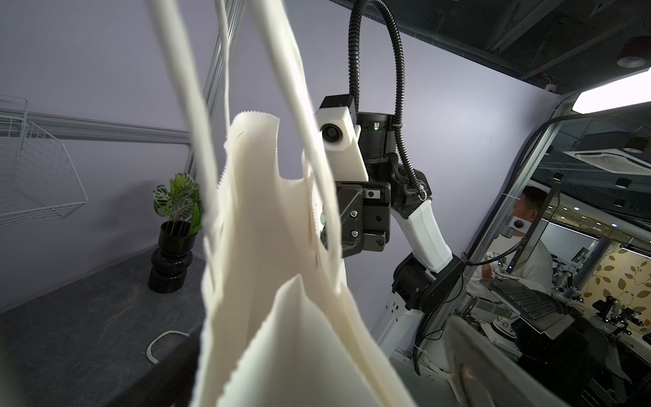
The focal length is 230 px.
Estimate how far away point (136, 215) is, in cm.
71.2
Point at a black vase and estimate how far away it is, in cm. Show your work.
Pixel: (173, 255)
Edge pixels: (167, 292), (177, 222)
Apparent size = sqrt((177 - 167)^2 + (292 - 222)^2) = 71 px
Physical size ≈ 19.3 cm
Depth = focal length * physical size / apparent size = 230 * 19.3 / 71 = 62.5 cm
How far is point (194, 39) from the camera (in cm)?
65.1
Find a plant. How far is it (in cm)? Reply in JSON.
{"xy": [177, 204], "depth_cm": 63.7}
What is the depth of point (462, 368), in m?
0.084
